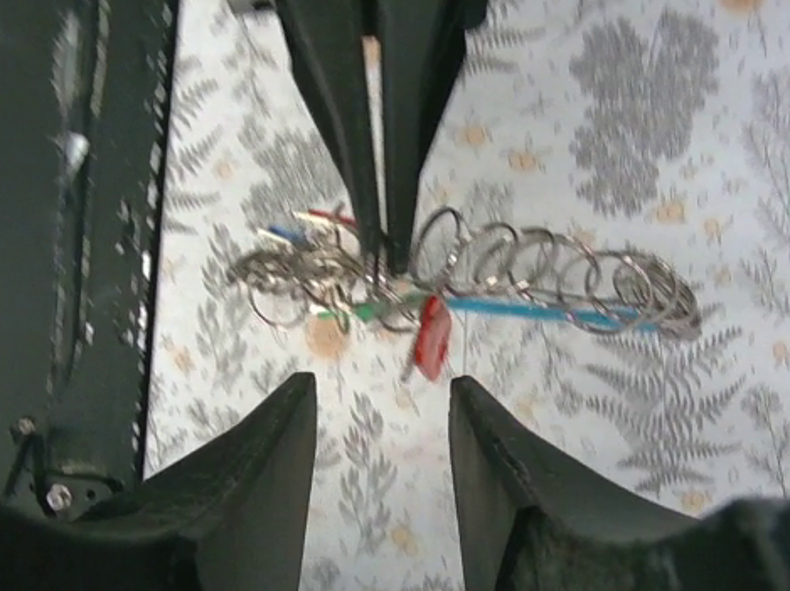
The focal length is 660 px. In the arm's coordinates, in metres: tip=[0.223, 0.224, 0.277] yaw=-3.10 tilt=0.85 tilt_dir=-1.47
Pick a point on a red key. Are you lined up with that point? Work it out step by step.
Red key: at (437, 324)
Where the gripper would land if lowered straight down: (417, 327)
Error right in the image ≈ 0.013 m
Error up in the image ≈ 0.013 m
Image right, in the arm's axes = (cos(yaw), sin(yaw)) = (cos(-3.10), sin(-3.10)) = (-0.999, -0.042)
Image up, in the arm's axes = (-sin(yaw), cos(yaw)) = (0.042, -0.999)
Move = error right * image right + error up * image up = 0.013 * (-0.999, -0.042) + 0.013 * (0.042, -0.999) = (-0.012, -0.014) m
New position = tip + move = (0.223, 0.224) + (-0.012, -0.014) = (0.211, 0.210) m
Length of the move = sqrt((-0.012)^2 + (-0.014)^2) = 0.018 m
Lined up (within 0.02 m)? 0.018 < 0.02, so yes
